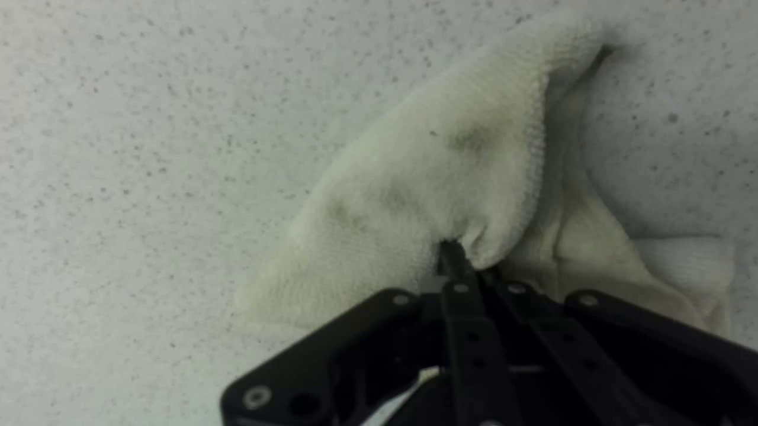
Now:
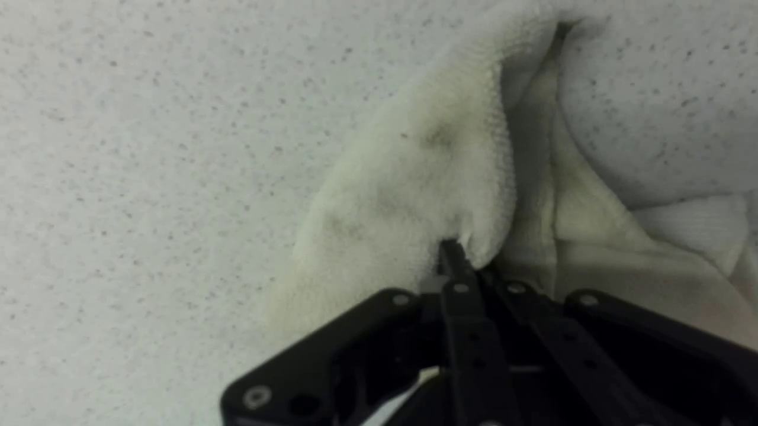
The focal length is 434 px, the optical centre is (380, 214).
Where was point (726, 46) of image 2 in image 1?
out of view
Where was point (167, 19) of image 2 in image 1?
out of view
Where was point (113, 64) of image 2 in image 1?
out of view
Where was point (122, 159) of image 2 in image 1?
out of view
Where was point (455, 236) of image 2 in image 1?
moved
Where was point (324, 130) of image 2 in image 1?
[146, 18]
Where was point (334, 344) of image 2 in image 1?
on the gripper
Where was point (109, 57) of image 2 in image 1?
out of view
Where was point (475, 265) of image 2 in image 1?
on the gripper
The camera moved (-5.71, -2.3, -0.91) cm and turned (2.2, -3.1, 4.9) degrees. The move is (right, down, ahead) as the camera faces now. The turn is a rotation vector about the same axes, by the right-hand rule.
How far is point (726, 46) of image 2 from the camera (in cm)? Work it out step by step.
Same point in image 1: out of view, so can't triangulate
Depth by eye: about 14.1 cm
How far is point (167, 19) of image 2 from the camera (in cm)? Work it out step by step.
Same point in image 1: out of view, so can't triangulate
Depth by eye: about 15.8 cm
